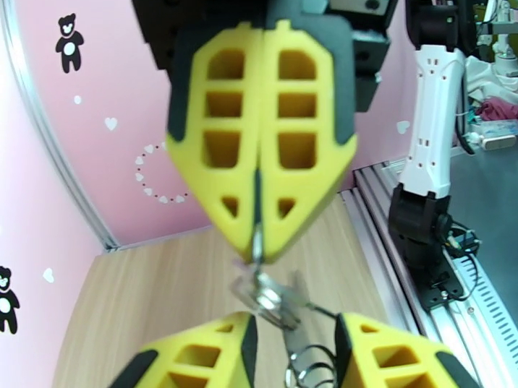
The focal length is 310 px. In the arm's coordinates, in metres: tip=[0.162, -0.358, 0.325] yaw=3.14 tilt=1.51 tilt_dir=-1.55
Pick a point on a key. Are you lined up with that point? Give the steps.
Key: pixel (270, 296)
Where the gripper would land, going straight down: (302, 323)
Gap right in the image ≈ -0.003 m
Gap up in the image ≈ -0.003 m
Image right, in the arm's axes = (cos(yaw), sin(yaw)) = (cos(3.14), sin(3.14)) = (-1.000, 0.002)
Image up, in the arm's axes = (-sin(yaw), cos(yaw)) = (-0.002, -1.000)
Move = gap right · image right + gap up · image up = -0.003 · (-1.000, 0.002) + (-0.003) · (-0.002, -1.000) = (0.003, 0.003) m
Goal = tip + move = (0.162, -0.358) + (0.003, 0.003) = (0.165, -0.355) m
Distance to move = √(0.003² + 0.003²) = 0.004 m
Lined up (within 0.02 m)? 0.004 < 0.02, so yes
